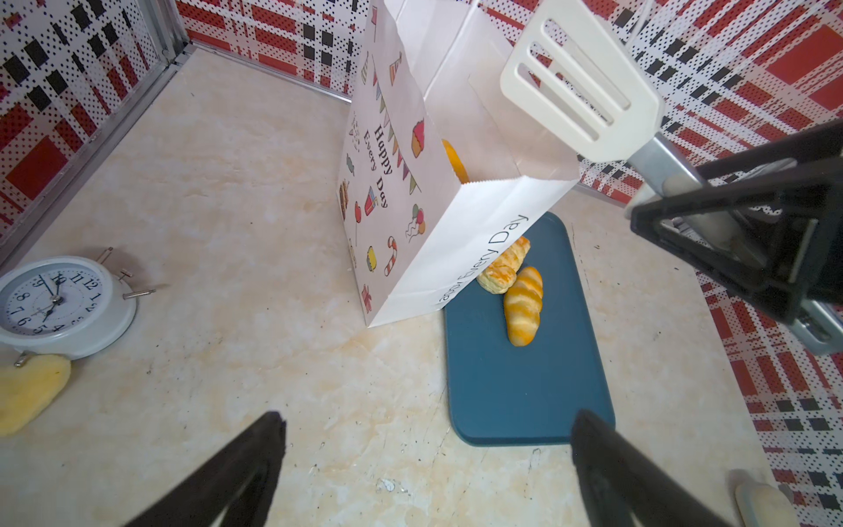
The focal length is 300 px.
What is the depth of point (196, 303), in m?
0.34
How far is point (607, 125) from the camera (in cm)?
16.6
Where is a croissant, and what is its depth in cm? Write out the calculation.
Pixel: (522, 299)
Edges: (523, 269), (523, 345)
Apparent span = 345 - 269 = 76 px
Actual span ≈ 11.5 cm
Distance from the camera = focal length × actual span / apparent span = 300 × 11.5 / 76 = 45.4 cm
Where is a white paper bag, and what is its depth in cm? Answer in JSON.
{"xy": [428, 227], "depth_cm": 21.2}
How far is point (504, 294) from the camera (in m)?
0.48
